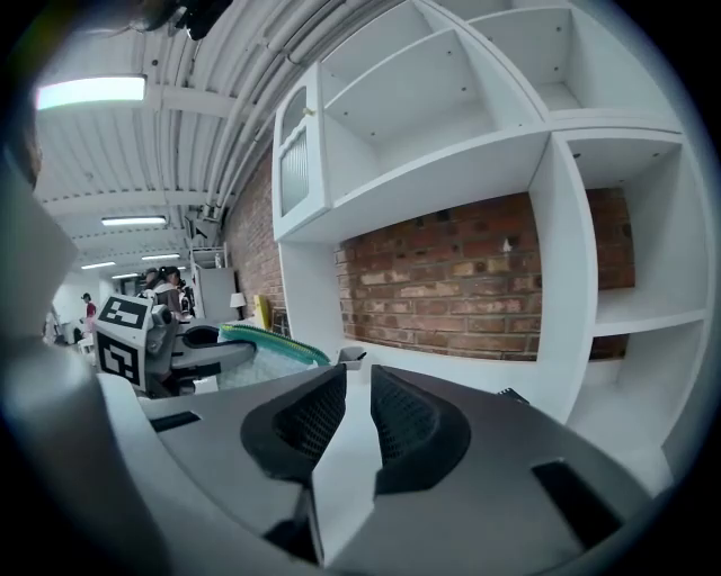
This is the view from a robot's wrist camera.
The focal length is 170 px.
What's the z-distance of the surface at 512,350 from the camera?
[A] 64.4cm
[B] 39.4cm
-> [B]
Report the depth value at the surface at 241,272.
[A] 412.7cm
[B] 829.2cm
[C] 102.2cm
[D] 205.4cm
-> [D]
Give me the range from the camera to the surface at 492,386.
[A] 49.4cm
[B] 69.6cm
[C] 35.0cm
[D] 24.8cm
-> [C]
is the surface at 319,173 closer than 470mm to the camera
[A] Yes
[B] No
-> [A]
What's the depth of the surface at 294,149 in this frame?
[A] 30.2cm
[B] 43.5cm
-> [B]
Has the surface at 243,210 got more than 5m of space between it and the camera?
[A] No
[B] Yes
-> [A]
